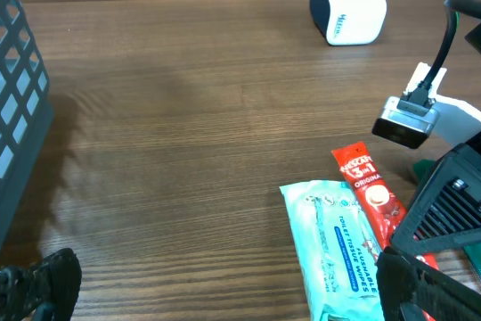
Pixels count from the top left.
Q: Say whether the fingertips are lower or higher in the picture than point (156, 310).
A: In the picture, the fingertips appear higher than point (156, 310).
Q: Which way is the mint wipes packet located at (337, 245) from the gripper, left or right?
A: My answer: right.
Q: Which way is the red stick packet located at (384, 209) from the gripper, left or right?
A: My answer: right.
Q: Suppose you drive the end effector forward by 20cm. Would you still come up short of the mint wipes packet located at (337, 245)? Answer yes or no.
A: no
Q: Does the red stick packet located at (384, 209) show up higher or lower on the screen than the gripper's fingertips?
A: The red stick packet located at (384, 209) is higher in the photo.
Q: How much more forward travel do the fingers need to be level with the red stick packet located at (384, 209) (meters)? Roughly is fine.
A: The red stick packet located at (384, 209): 0.11m.
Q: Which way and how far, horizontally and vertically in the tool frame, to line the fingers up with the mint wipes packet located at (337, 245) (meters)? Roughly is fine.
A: It's 0.08m to the right and 0.07m down in the gripper's frame.
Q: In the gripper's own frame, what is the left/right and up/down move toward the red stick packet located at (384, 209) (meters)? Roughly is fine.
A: The in-plane displacement from the gripper axis to the red stick packet located at (384, 209) amounts to 0.12m to the right and 0.06m down.
